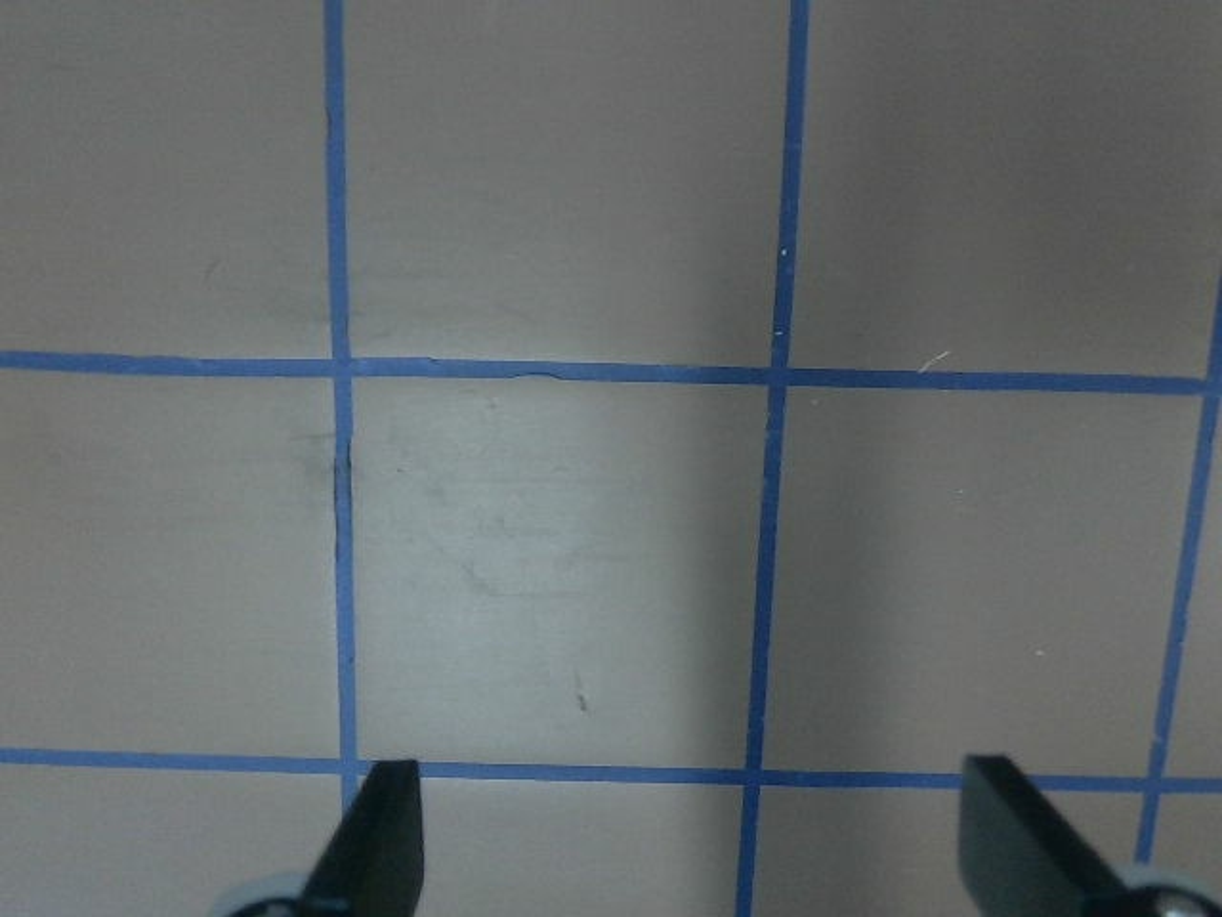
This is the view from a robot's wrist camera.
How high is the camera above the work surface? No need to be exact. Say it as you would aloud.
Nineteen inches
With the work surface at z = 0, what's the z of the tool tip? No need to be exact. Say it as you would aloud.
Thirteen inches
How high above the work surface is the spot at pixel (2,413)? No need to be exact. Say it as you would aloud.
Zero inches
